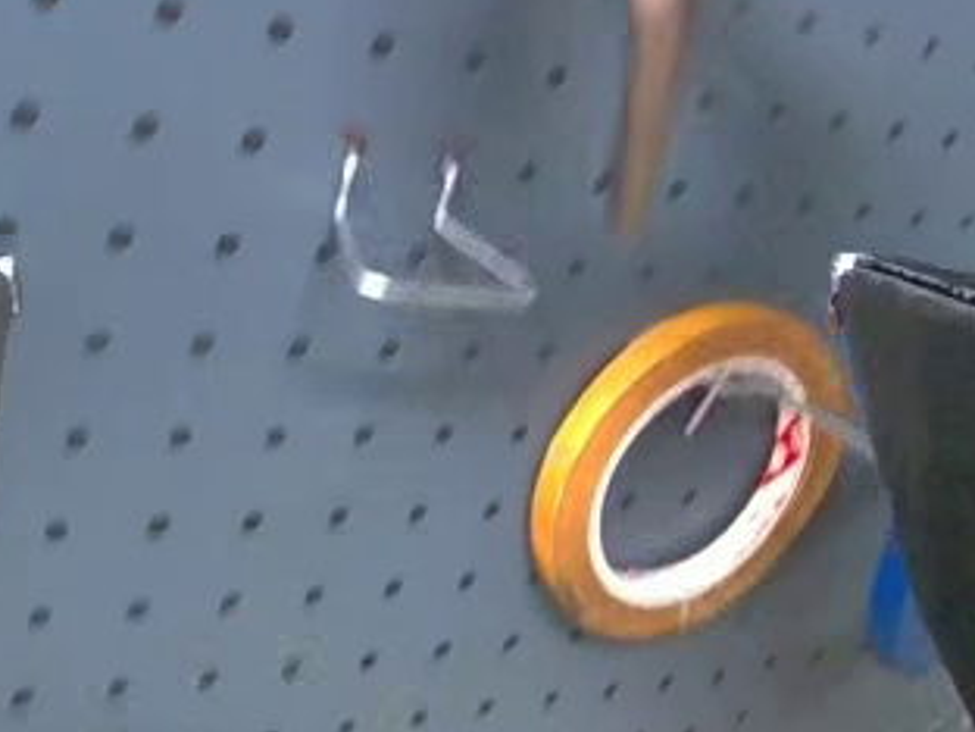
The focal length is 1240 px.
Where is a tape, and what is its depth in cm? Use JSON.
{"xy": [714, 342], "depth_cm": 32.7}
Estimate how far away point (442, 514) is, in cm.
32.2
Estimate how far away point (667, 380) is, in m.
0.324
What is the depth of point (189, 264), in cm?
26.2
